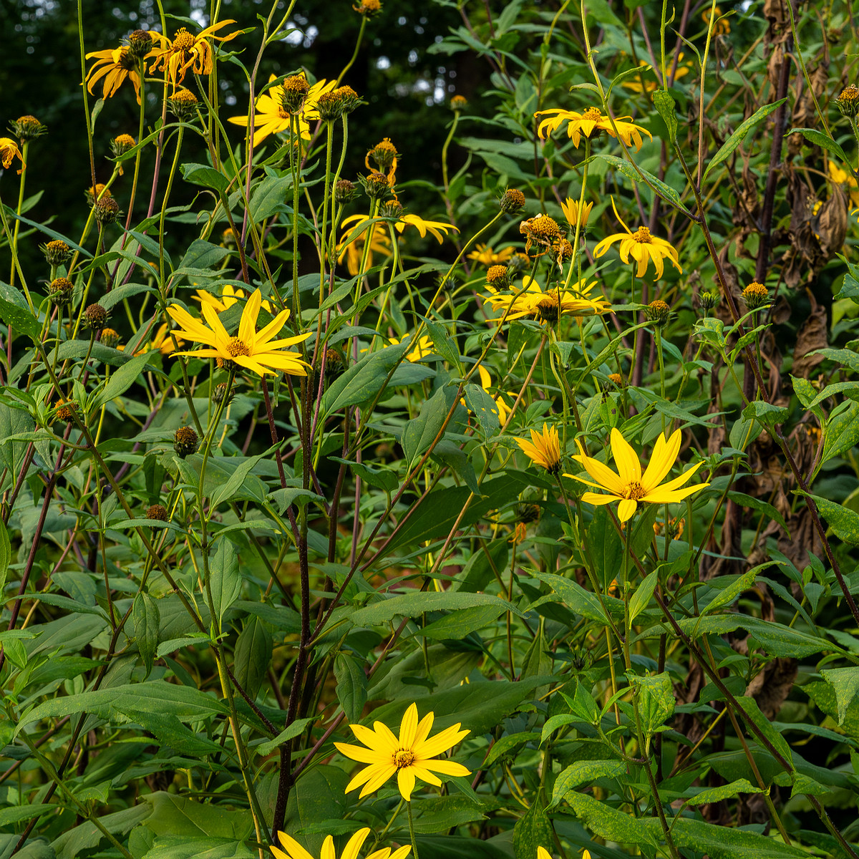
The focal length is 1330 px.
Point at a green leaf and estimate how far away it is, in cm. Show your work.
Location: (425, 605)
Edge pixels: (349, 617), (511, 603)
Size in the image = sqrt((511 - 349)^2 + (617 - 603)^2) = 163 px
Physical size: about 9.0 cm
Depth = focal length * physical size / size in the image = 1330 * 9.0 / 163 = 73.4 cm
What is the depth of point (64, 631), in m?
0.88
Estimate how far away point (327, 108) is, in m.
0.83
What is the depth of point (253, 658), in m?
0.84
